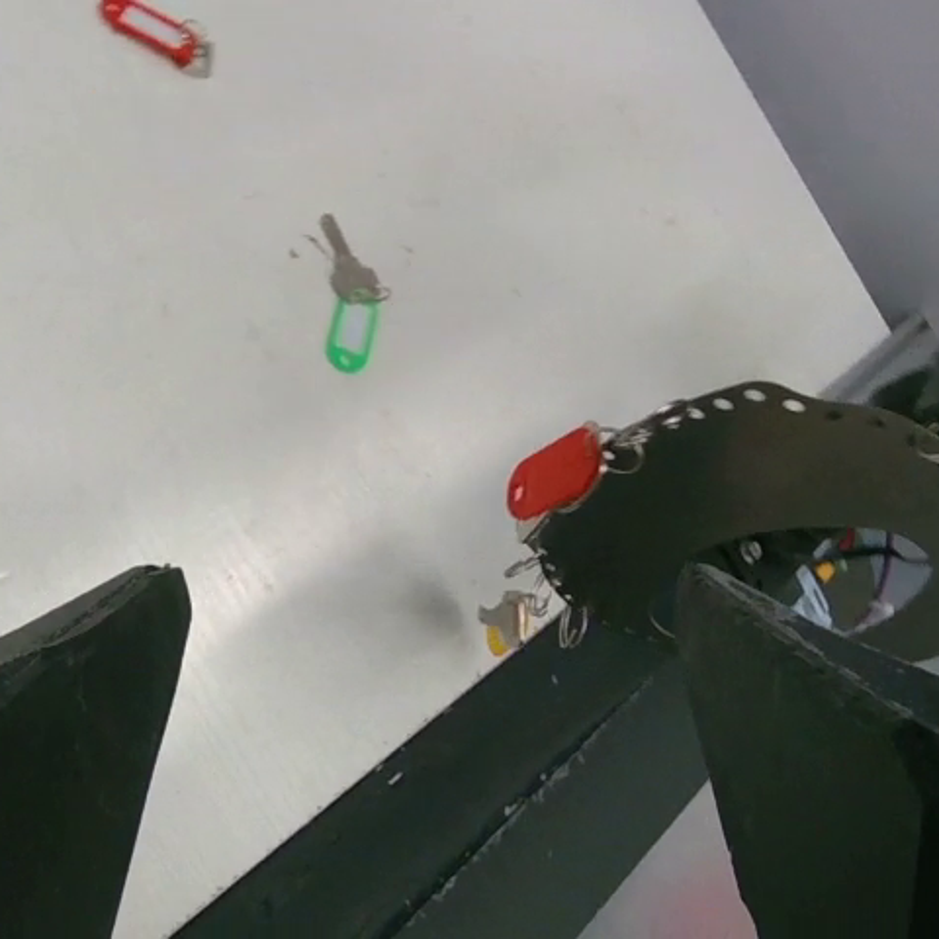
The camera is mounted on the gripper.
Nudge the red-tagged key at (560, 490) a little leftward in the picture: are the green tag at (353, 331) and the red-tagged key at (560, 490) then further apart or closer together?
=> closer together
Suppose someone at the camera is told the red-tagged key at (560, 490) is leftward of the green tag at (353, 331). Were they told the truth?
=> no
